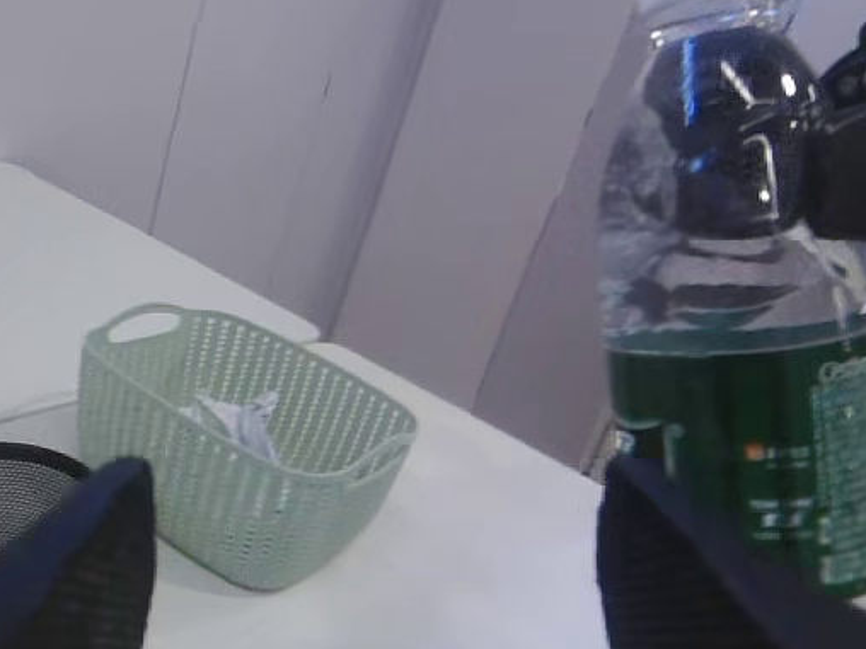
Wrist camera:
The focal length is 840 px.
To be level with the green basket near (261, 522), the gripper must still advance 29.5 centimeters.
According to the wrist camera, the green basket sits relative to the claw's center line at 21.8 centimeters down.
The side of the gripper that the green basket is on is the left.
